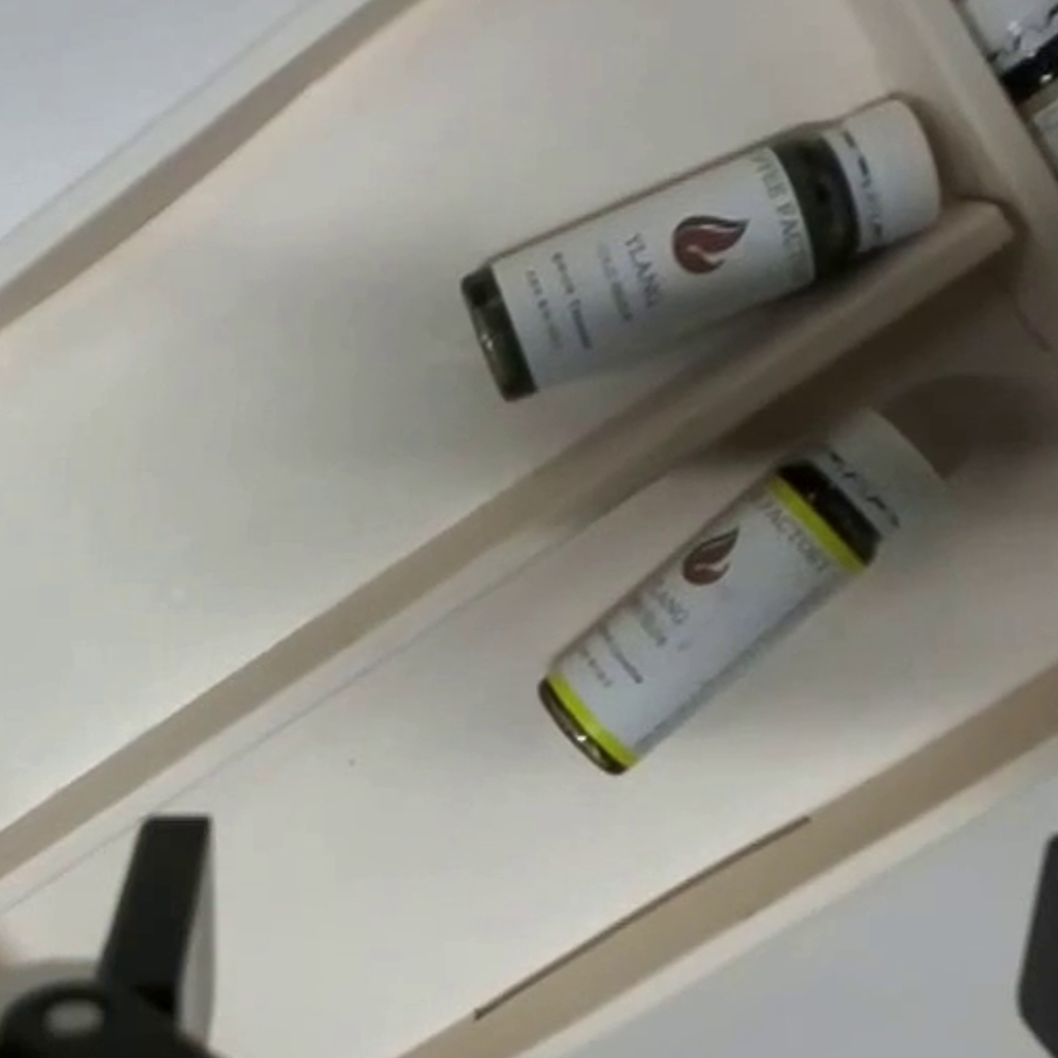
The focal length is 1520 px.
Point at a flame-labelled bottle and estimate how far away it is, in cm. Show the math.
Pixel: (765, 219)
Endpoints: (479, 340), (932, 155)
Size in pixels = sqrt((932 - 479)^2 + (340 - 155)^2) = 489 px
True size: about 7.8 cm
Depth = focal length * true size / size in pixels = 1520 * 7.8 / 489 = 24.2 cm
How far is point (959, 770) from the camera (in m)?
0.281
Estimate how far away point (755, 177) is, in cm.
24.8
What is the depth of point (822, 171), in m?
0.247
